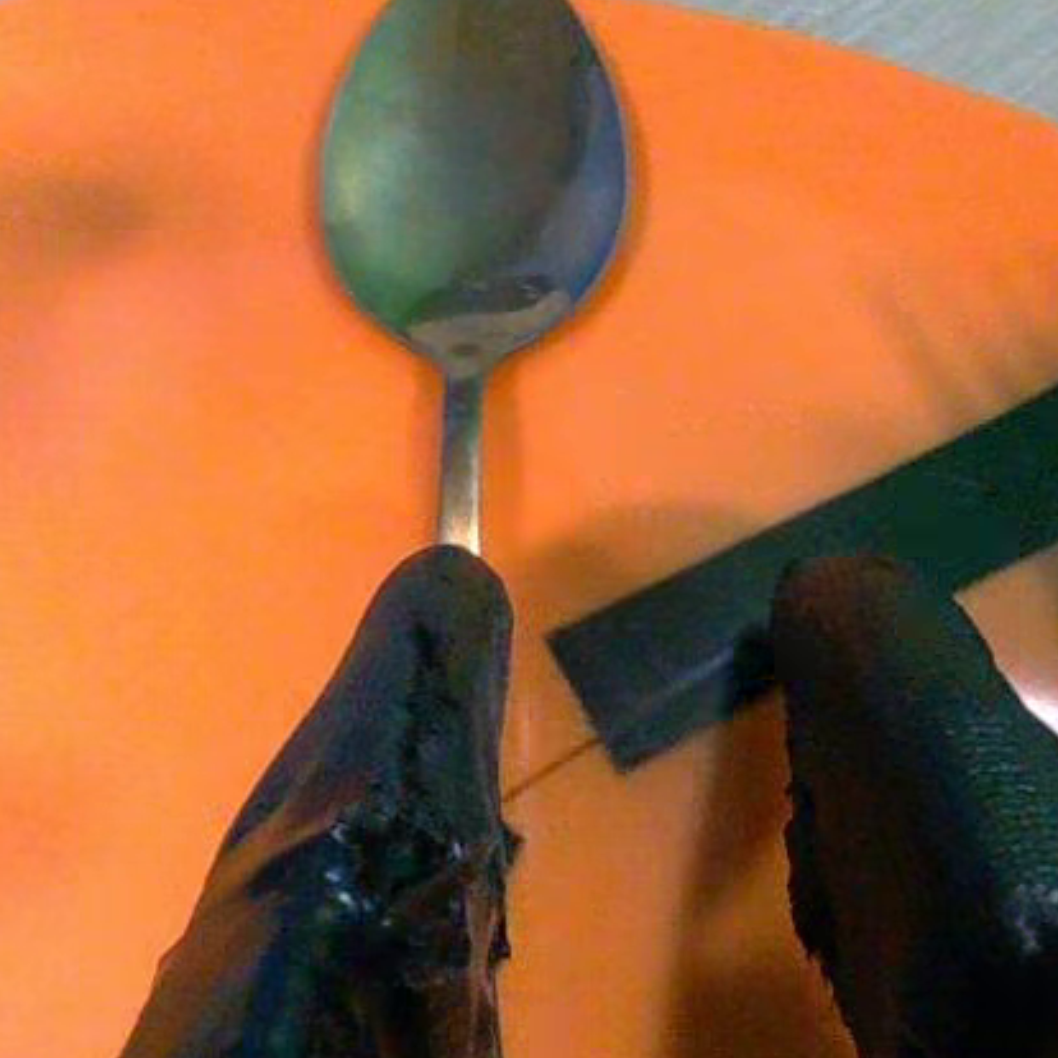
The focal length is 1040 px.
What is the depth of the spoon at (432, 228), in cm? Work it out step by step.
Actual span ≈ 3.7 cm
Edge pixels: (322, 180), (584, 295)
Span in the image = √((584 - 322)² + (295 - 180)²) = 286 px
Distance from the camera = focal length · actual span / span in the image = 1040 · 3.7 / 286 = 13.5 cm
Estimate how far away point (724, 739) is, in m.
0.10
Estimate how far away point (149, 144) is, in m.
0.14
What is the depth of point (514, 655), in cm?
10.7
